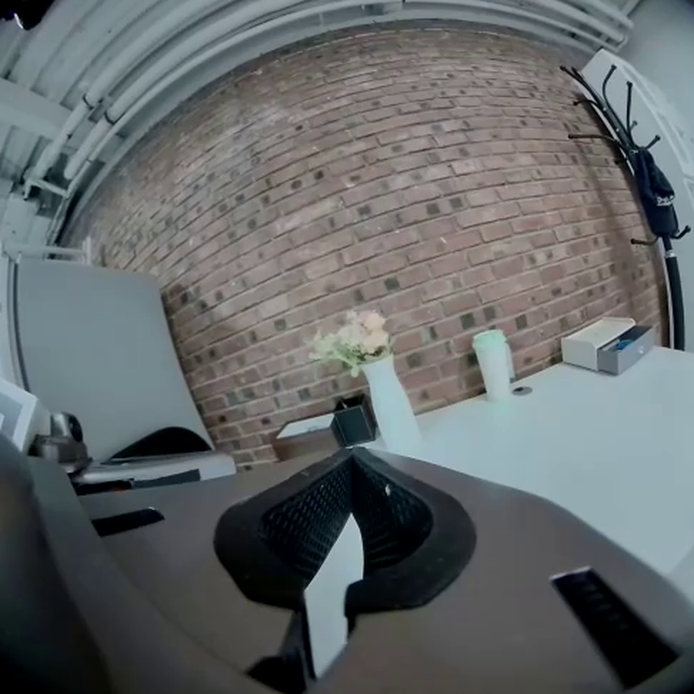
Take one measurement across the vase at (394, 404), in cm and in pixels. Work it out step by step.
True span ~ 8.2 cm
Edge pixels: (375, 411), (409, 400)
Span in pixels = sqrt((409 - 375)**2 + (411 - 400)**2) = 36 px
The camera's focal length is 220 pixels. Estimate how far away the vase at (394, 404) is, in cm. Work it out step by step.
Distance from the camera = focal length * true span / span in pixels = 220 * 8.2 / 36 = 50.1 cm
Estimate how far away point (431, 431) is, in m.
0.528
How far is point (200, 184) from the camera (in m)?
0.620
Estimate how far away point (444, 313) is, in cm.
60.1
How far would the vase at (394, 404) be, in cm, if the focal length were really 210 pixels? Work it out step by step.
Distance from the camera = focal length * true span / span in pixels = 210 * 8.2 / 36 = 47.8 cm
